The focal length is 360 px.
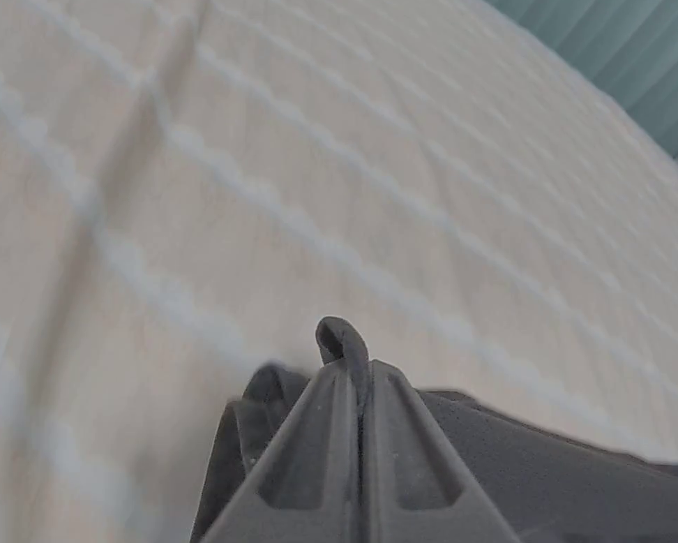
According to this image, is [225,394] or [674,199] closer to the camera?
[225,394]

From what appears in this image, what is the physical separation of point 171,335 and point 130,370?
2.3 cm

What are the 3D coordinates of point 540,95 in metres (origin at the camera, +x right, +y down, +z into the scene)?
(0.367, -0.301, 0.539)

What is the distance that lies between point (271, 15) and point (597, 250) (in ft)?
1.420

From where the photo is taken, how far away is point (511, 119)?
0.415 metres

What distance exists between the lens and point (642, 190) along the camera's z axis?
0.539m

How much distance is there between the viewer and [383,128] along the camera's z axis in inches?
11.21

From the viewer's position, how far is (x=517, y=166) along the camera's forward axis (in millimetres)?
357

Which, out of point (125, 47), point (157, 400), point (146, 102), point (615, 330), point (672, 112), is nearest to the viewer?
point (157, 400)

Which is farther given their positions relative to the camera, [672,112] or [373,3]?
[672,112]

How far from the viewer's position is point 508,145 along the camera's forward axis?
37.1cm

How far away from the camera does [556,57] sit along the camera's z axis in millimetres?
850

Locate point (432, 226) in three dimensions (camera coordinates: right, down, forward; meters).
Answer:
(0.067, -0.031, 0.252)

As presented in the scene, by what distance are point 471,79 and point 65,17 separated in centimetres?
47.5

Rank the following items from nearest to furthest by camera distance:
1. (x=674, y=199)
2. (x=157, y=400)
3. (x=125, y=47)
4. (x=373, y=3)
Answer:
1. (x=157, y=400)
2. (x=125, y=47)
3. (x=373, y=3)
4. (x=674, y=199)

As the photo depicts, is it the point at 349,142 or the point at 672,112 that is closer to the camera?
the point at 349,142

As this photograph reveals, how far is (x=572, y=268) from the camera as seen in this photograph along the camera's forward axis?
0.305 m

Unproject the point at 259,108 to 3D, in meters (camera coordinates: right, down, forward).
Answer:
(-0.058, -0.113, 0.234)

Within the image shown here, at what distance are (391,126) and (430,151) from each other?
4.1cm

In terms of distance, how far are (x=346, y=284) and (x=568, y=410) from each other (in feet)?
0.585

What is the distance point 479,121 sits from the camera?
371 mm

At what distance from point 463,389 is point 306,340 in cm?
9.2

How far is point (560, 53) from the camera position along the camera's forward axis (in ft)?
3.689
